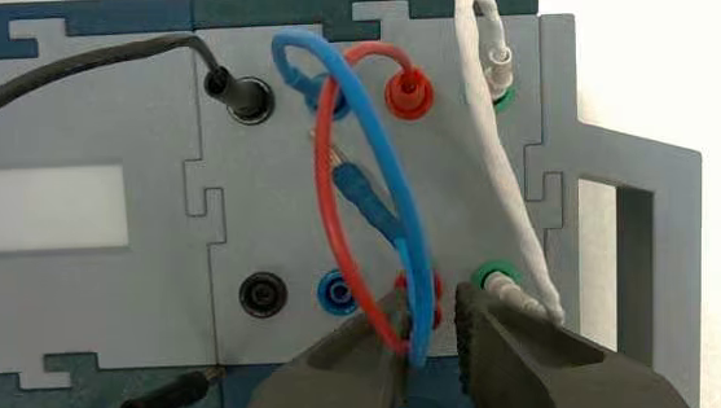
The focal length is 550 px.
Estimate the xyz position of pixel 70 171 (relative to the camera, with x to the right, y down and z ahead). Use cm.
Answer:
(-8.4, -0.9, 16.7)

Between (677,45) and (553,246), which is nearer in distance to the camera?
(553,246)

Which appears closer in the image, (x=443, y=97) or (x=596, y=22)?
(x=443, y=97)

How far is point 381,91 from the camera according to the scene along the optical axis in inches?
6.15

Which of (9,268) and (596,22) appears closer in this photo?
(9,268)

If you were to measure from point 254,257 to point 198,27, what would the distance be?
0.067m

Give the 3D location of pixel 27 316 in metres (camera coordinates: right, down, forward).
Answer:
(-0.099, 0.034, 0.171)

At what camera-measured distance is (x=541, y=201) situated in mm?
156

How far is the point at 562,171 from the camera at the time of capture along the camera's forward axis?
0.507 feet

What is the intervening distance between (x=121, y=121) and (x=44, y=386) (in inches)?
3.31

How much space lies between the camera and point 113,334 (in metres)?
0.170

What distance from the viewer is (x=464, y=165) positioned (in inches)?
6.17

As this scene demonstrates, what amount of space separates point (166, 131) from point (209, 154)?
1.4 centimetres

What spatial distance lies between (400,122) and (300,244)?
0.045m

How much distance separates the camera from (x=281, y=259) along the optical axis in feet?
0.534

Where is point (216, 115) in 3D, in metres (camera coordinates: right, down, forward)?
(-0.041, -0.025, 0.161)

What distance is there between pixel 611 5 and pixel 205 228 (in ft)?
0.636

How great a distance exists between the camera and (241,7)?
0.158m

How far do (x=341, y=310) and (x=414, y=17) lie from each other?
0.086m

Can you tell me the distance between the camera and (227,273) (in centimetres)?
16.5

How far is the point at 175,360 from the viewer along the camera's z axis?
0.169 metres
